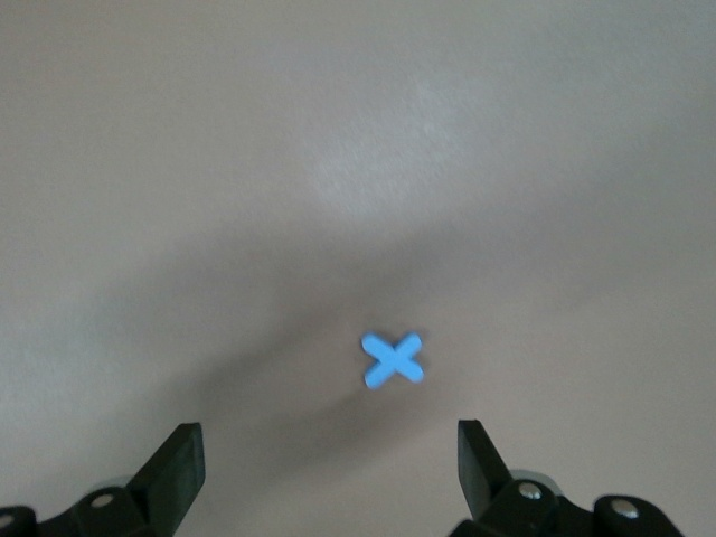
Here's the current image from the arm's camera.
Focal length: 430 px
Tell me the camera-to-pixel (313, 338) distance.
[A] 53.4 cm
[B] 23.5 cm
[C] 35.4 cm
[B]
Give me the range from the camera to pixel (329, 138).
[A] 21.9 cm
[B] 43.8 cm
[A]
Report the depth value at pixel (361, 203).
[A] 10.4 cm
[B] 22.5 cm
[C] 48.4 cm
[B]
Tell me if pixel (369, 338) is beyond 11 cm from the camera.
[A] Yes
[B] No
[A]
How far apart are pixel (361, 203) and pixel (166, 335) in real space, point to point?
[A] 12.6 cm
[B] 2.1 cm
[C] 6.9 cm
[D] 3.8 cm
[A]
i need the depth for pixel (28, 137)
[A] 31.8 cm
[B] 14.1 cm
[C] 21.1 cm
[C]
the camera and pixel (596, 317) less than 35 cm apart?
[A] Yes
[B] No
[A]
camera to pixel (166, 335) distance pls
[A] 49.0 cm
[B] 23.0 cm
[B]
